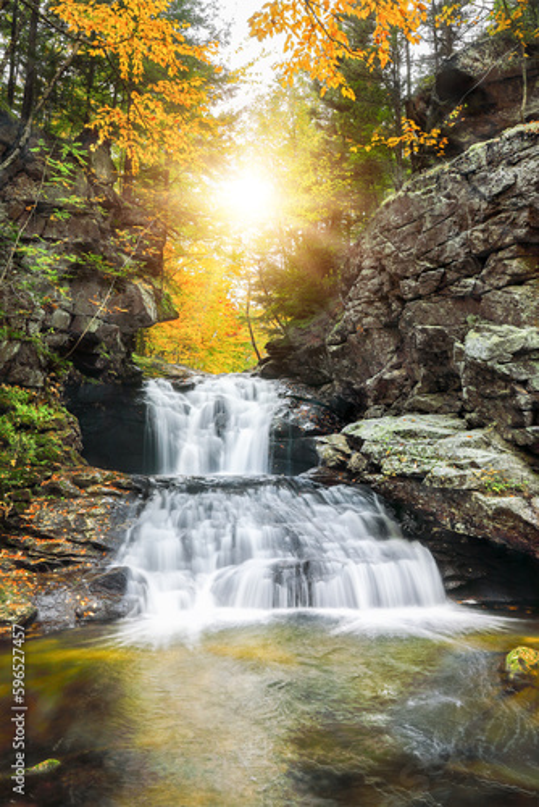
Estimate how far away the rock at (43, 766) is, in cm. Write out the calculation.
Edge pixels: (25, 773), (60, 761)
Real size ≈ 26.7 cm
Size in the image = sqrt((60 - 25)^2 + (773 - 761)^2) = 37 px
Focal length ≈ 420 px
Distance = focal length * real size / size in the image = 420 * 26.7 / 37 = 303.1 cm
